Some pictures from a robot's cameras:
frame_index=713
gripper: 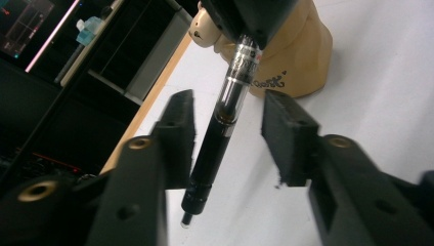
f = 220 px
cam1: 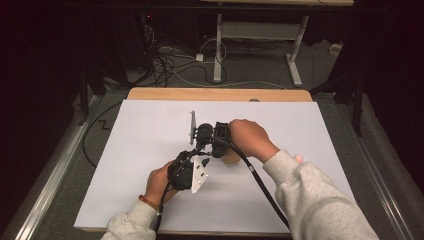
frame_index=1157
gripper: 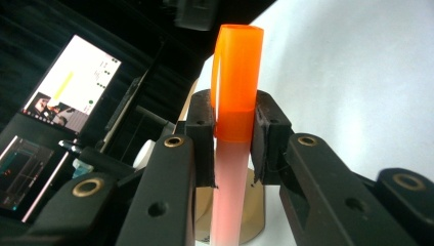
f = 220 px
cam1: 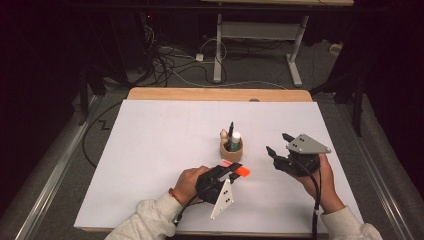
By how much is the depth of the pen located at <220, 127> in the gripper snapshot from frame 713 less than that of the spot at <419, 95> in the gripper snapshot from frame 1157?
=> 0.038 m.
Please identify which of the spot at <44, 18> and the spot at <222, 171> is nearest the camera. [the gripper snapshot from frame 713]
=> The spot at <222, 171>.
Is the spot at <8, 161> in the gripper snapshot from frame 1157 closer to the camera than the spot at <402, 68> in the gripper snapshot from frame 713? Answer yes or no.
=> No.
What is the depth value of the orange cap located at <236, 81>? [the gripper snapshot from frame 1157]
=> Approximately 0.093 m.
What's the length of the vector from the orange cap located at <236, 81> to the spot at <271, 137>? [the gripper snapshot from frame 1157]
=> Approximately 0.027 m.
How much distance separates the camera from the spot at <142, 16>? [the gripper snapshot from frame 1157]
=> Approximately 1.303 m.
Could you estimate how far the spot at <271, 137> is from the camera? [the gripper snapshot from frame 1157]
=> Approximately 0.084 m.
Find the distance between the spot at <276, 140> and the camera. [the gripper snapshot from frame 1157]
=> Approximately 0.085 m.
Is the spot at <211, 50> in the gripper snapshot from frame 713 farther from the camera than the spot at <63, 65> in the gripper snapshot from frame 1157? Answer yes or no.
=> No.
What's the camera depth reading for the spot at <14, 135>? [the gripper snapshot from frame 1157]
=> Approximately 1.318 m.
